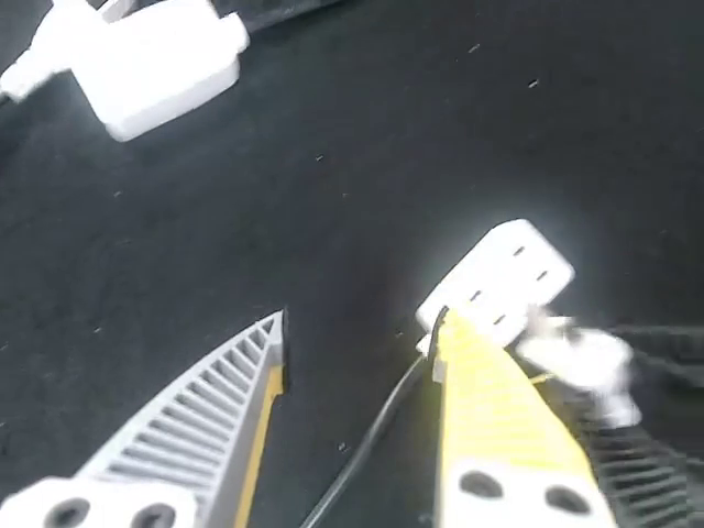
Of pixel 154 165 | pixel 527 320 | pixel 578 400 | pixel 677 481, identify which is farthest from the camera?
pixel 154 165

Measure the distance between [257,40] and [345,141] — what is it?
5.4cm

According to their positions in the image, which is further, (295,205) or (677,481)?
(295,205)

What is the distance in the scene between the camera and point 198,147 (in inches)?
7.54

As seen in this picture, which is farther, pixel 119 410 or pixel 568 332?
pixel 119 410

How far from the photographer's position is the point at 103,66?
172 millimetres

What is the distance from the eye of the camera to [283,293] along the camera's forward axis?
0.187m

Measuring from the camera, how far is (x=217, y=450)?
8.3cm

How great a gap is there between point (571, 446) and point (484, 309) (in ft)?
0.304

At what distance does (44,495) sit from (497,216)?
6.85 inches

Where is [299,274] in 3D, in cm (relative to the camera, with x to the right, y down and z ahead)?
(-1.5, 0.7, 18.9)

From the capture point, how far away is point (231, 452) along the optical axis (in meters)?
0.083

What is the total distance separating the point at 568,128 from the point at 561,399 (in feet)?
0.395

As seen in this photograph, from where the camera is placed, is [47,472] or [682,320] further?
[682,320]

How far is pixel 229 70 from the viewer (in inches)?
7.30

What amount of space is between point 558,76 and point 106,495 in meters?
0.216

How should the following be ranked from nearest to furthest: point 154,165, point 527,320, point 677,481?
1. point 677,481
2. point 527,320
3. point 154,165

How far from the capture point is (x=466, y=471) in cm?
7.7

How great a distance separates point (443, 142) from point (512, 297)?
6.9 cm

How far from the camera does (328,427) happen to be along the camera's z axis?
0.183 m

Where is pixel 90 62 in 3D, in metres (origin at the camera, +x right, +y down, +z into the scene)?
(-0.085, -0.066, 0.171)

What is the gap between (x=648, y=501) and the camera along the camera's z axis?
0.359 ft

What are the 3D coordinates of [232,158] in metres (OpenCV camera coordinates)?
(-0.041, -0.038, 0.192)
